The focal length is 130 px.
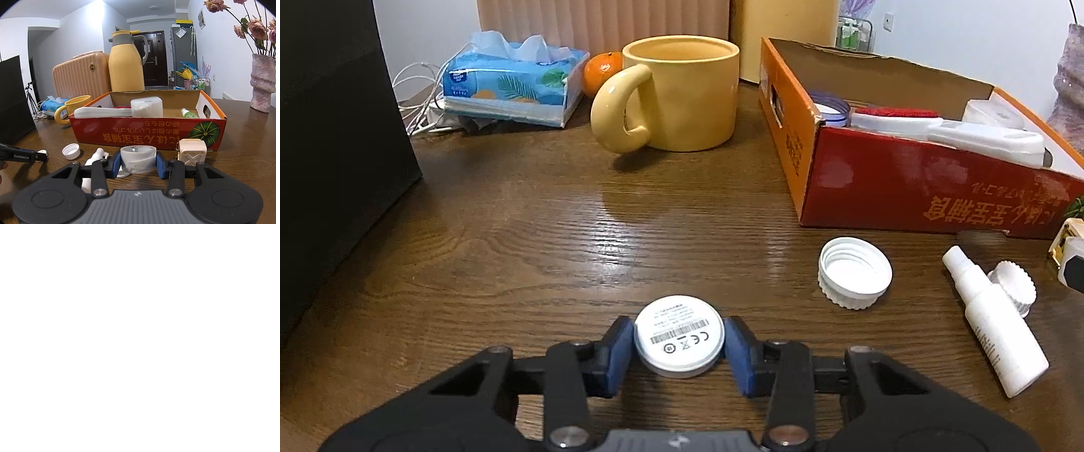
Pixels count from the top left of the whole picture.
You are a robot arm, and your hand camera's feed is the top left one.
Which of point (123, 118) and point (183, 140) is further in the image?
point (123, 118)

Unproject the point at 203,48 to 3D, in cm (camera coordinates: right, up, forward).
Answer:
(116.5, 136.5, 178.5)

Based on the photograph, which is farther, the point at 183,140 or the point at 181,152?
the point at 183,140

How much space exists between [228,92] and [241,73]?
0.344 meters

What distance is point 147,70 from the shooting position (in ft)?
14.400

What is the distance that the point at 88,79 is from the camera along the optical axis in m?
0.488

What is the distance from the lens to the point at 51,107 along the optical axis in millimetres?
445

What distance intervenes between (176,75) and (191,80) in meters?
0.791

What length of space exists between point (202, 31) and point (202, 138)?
2396mm

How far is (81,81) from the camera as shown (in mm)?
497

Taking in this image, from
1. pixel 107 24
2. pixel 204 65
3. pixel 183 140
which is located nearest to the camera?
pixel 183 140

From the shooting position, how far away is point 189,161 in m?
0.183

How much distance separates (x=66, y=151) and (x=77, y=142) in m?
0.051

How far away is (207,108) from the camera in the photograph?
294 millimetres

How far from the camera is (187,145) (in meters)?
0.187

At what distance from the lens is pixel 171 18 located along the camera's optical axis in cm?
321.8

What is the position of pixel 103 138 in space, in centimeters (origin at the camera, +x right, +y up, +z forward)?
(-7.4, -2.9, 26.4)
